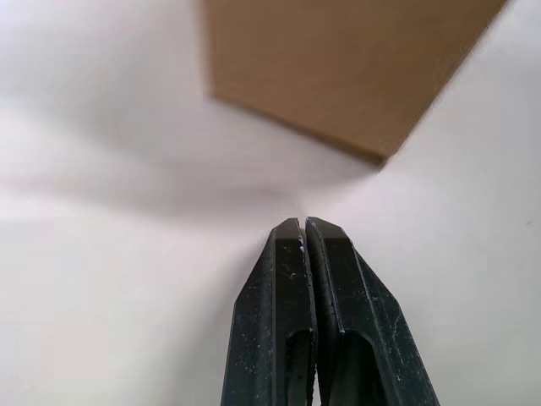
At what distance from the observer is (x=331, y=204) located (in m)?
0.106

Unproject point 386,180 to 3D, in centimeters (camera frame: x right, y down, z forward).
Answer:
(3.8, -0.7, 11.0)

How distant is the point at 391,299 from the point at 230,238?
0.165 feet

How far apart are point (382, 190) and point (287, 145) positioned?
35 millimetres

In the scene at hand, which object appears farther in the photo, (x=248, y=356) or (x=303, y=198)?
(x=303, y=198)

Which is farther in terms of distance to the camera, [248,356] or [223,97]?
[223,97]

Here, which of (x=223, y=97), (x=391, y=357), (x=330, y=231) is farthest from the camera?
(x=223, y=97)

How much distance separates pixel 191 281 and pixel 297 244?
0.117 ft

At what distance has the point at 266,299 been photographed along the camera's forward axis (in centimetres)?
6.5

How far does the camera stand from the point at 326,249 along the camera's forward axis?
0.240ft

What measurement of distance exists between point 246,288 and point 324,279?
0.016 metres

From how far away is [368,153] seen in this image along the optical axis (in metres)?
0.113

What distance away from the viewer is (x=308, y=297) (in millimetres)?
63

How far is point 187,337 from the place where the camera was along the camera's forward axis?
0.284ft

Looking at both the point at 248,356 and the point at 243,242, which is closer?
the point at 248,356

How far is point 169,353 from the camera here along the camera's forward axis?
8.4cm

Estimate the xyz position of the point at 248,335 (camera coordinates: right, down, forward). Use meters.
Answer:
(-0.004, 0.024, 0.060)

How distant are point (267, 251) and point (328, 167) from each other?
0.047 m

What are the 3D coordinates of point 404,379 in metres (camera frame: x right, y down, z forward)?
(0.022, 0.029, 0.053)

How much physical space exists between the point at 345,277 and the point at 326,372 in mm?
18

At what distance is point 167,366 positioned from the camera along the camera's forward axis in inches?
3.26

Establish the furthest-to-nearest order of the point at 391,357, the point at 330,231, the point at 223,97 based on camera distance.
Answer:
the point at 223,97
the point at 330,231
the point at 391,357

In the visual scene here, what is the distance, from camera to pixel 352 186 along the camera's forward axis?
10.9cm
